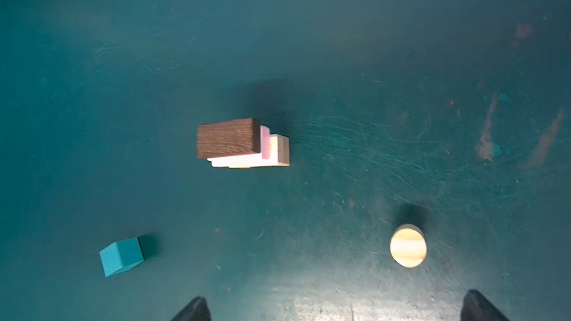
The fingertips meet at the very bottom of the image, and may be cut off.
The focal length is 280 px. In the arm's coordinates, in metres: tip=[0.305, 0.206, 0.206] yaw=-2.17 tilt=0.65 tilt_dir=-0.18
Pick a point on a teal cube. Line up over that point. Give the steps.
Teal cube: at (121, 256)
Where the gripper would land: (382, 227)
Gap right in the image ≈ -0.309 m
Gap up in the image ≈ -0.038 m
Image right, in the arm's axes = (cos(yaw), sin(yaw)) = (cos(-2.17), sin(-2.17)) = (-0.564, -0.826)
Image up, in the arm's axes = (-sin(yaw), cos(yaw)) = (0.826, -0.564)
Move = gap right × image right + gap up × image up = -0.309 × (-0.564, -0.826) + (-0.038) × (0.826, -0.564) = (0.143, 0.277) m
Target = tip + move = (0.305, 0.206) + (0.143, 0.277) = (0.448, 0.483) m
Length of the move = √(0.143² + 0.277²) = 0.312 m
Lined up to begin with (within 0.02 m)? 0.312 ≥ 0.02, so no
